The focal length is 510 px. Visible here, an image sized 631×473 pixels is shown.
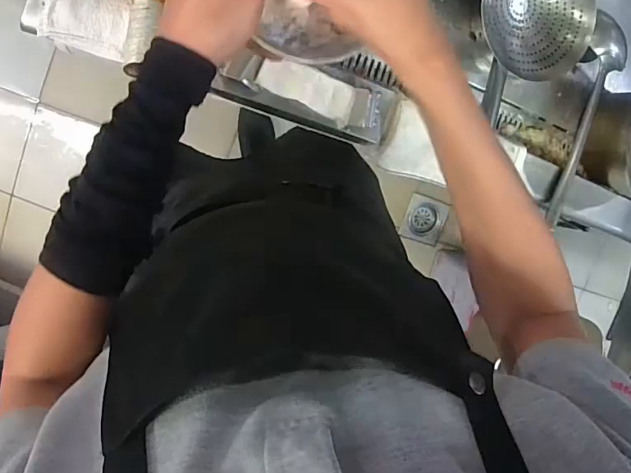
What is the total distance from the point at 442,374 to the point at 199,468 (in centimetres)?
14.1

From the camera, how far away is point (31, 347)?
322 millimetres

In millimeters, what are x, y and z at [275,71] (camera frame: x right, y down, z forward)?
(-51, -215, 633)

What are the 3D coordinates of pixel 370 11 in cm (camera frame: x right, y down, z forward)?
(3.6, -14.1, 29.5)

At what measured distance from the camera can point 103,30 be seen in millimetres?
581

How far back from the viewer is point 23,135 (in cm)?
132.3

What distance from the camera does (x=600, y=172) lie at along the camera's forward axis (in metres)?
0.848

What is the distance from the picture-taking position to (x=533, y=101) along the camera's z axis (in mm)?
838

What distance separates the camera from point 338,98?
2.176 ft

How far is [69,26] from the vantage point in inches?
22.49

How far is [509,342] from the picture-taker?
1.350 ft

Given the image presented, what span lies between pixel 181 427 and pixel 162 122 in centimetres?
19.3

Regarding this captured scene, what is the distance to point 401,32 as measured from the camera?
29.6cm

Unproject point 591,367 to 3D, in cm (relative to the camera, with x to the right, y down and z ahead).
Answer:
(19.5, 9.8, 31.3)
